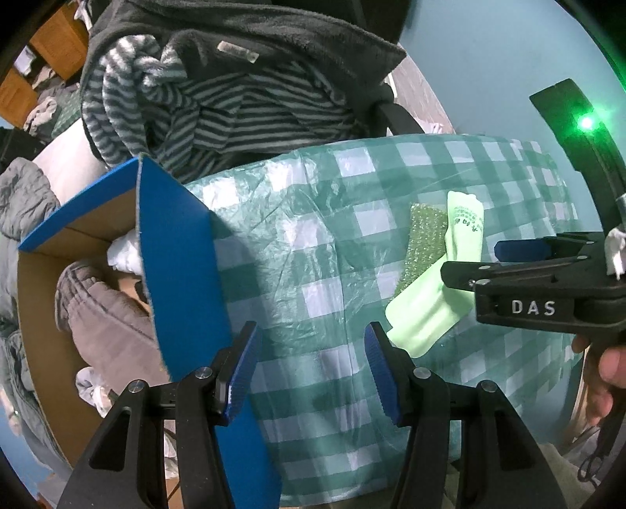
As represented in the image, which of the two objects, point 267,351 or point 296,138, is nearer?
point 267,351

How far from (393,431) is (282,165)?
28.7 cm

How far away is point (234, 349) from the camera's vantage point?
93mm

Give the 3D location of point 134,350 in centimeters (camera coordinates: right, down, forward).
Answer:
(-15.8, 7.7, 16.1)

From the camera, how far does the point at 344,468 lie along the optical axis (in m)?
0.18

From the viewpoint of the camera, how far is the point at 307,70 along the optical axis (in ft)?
0.92

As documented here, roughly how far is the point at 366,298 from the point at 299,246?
0.244 ft

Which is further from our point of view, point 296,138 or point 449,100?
point 449,100

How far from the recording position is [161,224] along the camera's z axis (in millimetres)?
118

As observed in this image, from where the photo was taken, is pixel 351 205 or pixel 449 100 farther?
pixel 449 100

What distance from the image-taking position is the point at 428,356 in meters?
0.20

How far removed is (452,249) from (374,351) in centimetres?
13.3

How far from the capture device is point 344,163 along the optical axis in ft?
0.72

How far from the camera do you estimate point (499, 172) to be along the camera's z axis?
22.3 centimetres

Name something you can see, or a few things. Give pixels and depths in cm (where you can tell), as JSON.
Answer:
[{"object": "cardboard box", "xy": [180, 266], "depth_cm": 13.4}, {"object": "sock", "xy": [427, 313], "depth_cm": 17.9}, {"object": "grey garment", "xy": [102, 313]}]

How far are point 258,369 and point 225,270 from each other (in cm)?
9.4

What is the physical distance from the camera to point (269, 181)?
0.711 ft

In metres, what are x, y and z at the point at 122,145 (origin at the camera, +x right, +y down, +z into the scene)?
(-0.291, -0.182, 0.248)
